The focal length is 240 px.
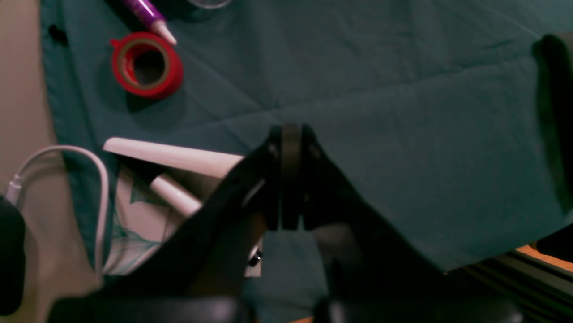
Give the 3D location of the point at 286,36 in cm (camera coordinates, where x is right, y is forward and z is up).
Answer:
(-0.4, 20.1, 10.6)

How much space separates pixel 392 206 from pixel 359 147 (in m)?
0.059

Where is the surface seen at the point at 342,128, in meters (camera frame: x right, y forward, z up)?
(0.043, 0.206, 0.030)

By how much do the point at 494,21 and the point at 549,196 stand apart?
0.542 feet

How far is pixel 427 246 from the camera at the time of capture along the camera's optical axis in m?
0.214

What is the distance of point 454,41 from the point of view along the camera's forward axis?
20.8 cm

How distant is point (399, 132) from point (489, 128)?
82mm

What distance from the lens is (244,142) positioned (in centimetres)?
20.2

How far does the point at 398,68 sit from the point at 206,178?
0.185 m

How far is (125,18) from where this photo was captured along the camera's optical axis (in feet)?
0.635

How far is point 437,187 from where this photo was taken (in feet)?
0.697

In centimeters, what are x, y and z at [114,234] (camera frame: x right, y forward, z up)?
(-14.1, 19.2, -5.6)

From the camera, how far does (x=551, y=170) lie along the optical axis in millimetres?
217

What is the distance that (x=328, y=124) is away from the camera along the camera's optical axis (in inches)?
8.09

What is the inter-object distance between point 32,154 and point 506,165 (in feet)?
1.327

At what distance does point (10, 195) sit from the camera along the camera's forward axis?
0.192 m

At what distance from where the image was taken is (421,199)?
212 mm

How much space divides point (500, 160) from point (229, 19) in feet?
0.866
